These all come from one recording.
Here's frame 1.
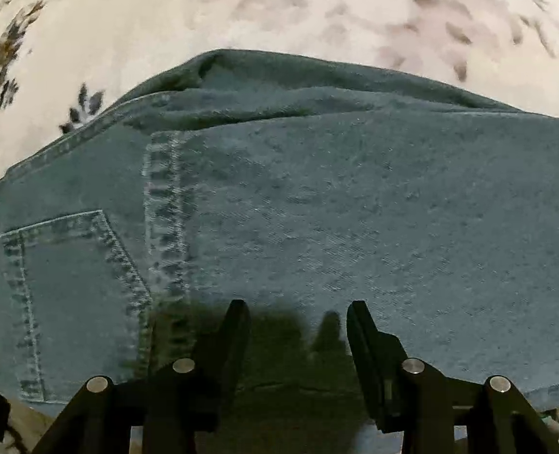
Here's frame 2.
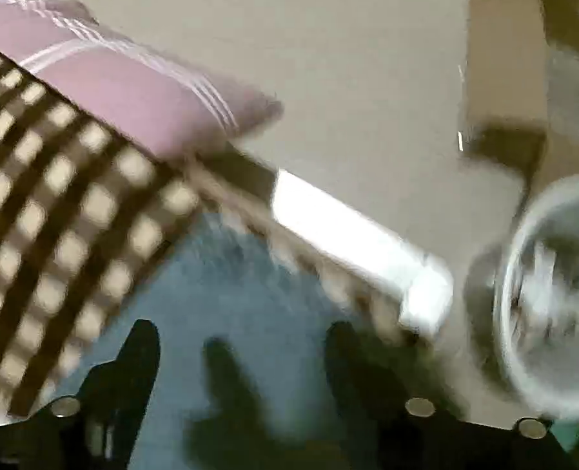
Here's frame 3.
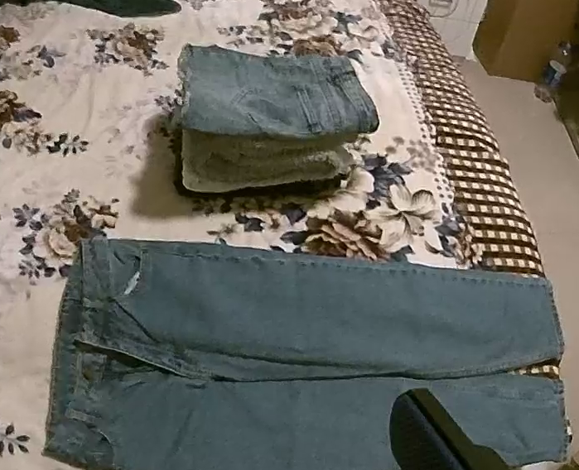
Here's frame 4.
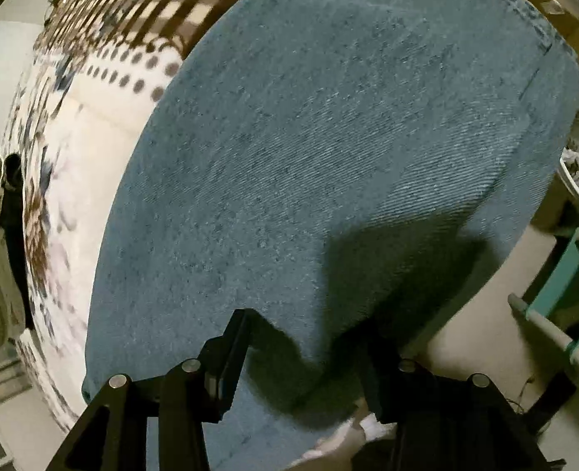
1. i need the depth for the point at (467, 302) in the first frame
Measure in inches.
About 5.9 inches.
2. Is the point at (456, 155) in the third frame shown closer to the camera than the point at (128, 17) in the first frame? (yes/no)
No.
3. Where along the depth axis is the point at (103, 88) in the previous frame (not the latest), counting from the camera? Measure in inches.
About 44.1 inches.
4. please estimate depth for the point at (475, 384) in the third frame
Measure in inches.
About 33.4 inches.
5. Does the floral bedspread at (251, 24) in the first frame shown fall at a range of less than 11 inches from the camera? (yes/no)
Yes.
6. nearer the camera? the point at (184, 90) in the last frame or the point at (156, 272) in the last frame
The point at (184, 90) in the last frame.
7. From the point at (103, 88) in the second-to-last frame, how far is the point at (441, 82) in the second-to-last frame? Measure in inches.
About 34.9 inches.
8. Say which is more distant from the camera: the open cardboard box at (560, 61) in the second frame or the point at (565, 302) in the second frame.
The open cardboard box at (560, 61) in the second frame.
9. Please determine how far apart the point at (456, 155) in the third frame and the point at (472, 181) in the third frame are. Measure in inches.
About 3.1 inches.
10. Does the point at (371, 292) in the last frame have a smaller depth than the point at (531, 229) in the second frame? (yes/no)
Yes.
